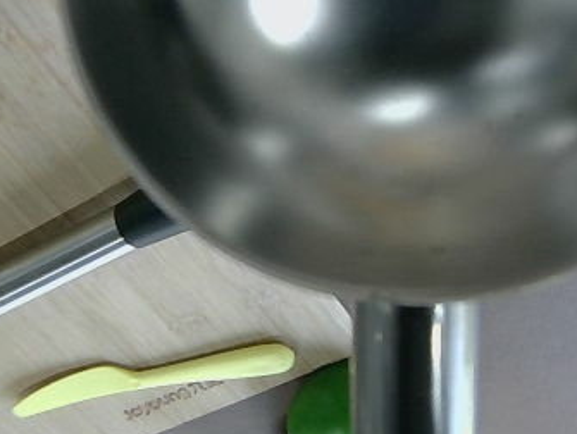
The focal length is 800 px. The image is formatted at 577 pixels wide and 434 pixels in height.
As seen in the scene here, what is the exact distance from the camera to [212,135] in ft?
0.402

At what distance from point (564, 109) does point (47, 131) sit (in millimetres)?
308

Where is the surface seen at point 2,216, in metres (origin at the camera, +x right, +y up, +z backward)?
(-0.144, 0.001, -0.412)

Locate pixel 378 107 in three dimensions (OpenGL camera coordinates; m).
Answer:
(0.014, 0.017, -0.122)

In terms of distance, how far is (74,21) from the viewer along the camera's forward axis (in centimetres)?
12.5

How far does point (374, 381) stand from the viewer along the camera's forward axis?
4.20 inches

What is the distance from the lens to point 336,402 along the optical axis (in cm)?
46.6

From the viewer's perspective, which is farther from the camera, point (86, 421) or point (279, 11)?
point (86, 421)

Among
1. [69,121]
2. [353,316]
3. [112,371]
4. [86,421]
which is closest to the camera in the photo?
[353,316]

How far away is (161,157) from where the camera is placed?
0.126 m

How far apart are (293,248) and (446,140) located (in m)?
0.029

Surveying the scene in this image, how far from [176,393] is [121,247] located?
135 millimetres

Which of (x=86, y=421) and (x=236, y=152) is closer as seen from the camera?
(x=236, y=152)

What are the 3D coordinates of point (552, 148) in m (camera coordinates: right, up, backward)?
(0.040, 0.010, -0.119)

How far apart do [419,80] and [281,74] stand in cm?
2.1

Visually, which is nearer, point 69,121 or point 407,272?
point 407,272

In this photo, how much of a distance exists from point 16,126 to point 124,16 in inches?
11.00

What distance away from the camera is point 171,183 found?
4.98 inches

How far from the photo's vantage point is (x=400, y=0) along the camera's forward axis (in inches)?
4.77

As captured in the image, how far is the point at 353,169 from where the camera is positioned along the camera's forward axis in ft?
0.396

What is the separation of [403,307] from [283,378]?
38.9cm

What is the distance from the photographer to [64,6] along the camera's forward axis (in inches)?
5.20

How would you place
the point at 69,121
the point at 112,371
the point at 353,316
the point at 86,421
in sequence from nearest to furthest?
the point at 353,316, the point at 69,121, the point at 112,371, the point at 86,421
